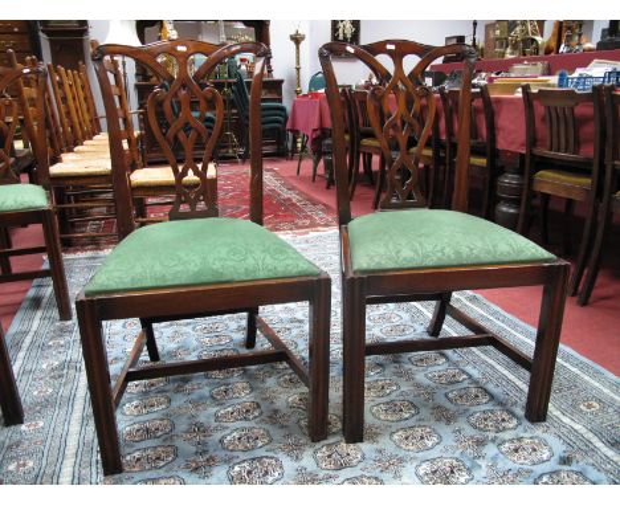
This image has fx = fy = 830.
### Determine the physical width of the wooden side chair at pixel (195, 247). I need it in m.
0.48

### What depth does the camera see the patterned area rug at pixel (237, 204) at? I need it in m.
4.11

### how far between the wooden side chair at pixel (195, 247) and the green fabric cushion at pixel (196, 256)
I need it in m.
0.04

